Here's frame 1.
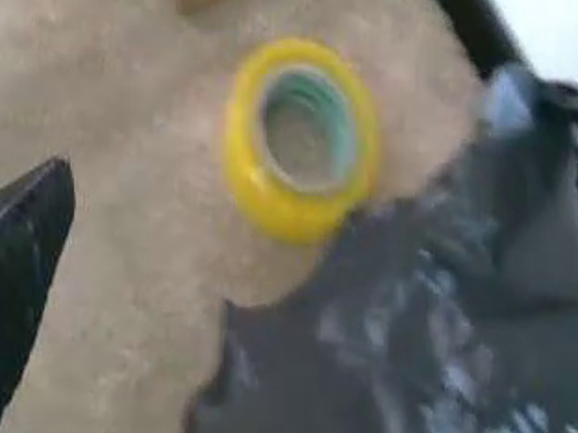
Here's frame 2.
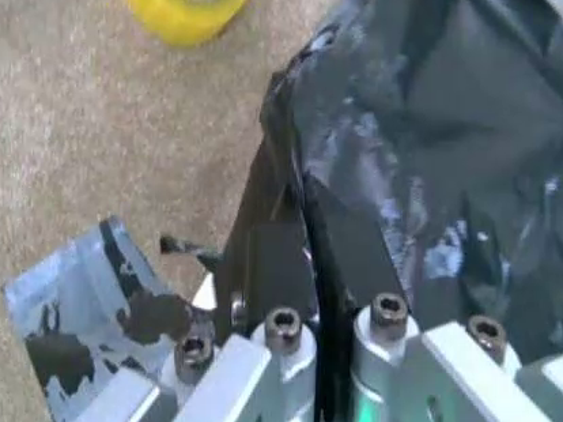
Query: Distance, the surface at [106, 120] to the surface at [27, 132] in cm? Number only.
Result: 6.2
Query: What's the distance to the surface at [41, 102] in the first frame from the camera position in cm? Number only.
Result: 45.1
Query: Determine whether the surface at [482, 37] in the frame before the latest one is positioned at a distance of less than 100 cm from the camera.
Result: yep
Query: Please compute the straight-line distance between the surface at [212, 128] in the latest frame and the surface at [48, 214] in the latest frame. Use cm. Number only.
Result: 15.8
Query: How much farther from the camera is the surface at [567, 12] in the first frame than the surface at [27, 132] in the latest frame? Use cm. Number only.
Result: 19.2
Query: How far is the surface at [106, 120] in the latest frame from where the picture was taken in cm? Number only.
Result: 36.9
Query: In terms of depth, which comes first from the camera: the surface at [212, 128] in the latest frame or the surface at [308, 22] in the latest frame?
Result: surface at [212, 128] in the latest frame
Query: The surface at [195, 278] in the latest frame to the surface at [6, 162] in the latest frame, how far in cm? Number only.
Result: 17.1
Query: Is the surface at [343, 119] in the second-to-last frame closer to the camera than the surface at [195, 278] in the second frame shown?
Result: nope
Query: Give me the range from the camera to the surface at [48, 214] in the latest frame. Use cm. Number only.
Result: 34.1
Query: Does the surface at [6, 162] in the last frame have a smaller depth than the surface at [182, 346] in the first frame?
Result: yep
